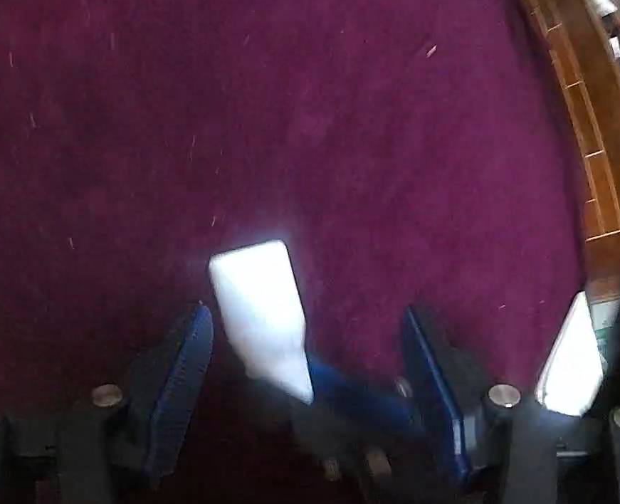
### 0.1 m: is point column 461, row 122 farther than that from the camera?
Yes.

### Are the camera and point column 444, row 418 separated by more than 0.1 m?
No.

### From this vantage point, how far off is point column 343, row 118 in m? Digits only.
0.216

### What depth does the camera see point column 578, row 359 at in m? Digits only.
0.380

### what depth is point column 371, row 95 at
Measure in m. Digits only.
0.237

